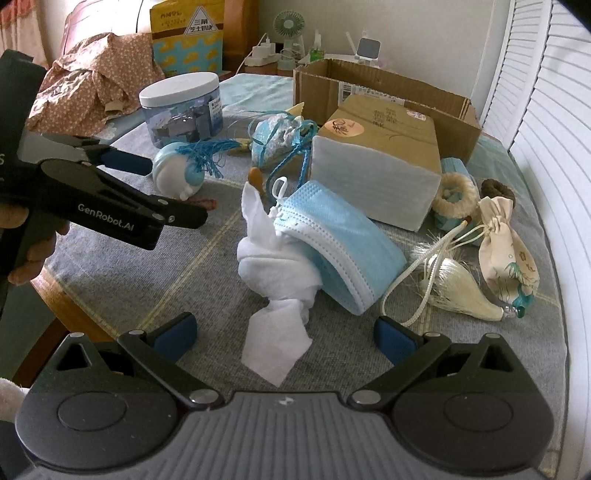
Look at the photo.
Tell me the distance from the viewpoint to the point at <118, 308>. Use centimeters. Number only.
15.7

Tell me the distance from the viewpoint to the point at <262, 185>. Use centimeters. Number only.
23.7

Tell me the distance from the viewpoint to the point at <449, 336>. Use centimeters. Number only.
14.9

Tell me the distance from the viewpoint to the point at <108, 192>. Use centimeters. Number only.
12.4

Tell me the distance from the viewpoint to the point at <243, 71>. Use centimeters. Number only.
74.4

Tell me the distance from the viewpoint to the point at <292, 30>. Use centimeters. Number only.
64.3

